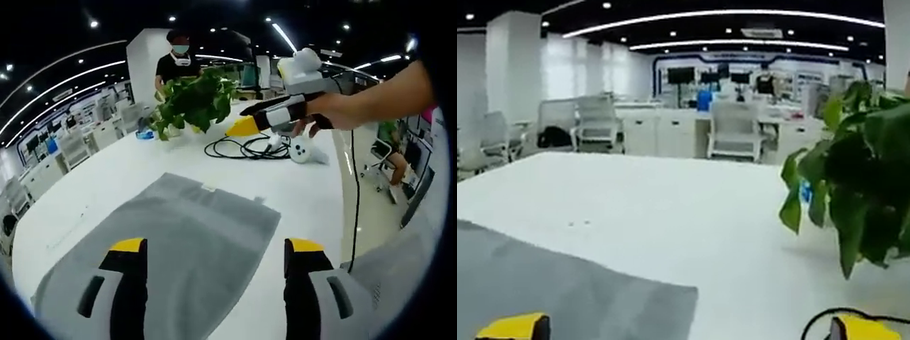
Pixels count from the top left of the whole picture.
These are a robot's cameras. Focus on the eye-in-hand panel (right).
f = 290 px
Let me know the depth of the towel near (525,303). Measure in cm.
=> approximately 31.3 cm
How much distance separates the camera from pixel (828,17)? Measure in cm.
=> approximately 424.8 cm
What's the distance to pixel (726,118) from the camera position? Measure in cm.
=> approximately 276.2 cm
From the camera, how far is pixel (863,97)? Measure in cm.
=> approximately 30.2 cm
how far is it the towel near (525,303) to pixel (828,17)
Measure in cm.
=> approximately 574.4 cm
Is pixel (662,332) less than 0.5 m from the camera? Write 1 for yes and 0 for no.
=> 1
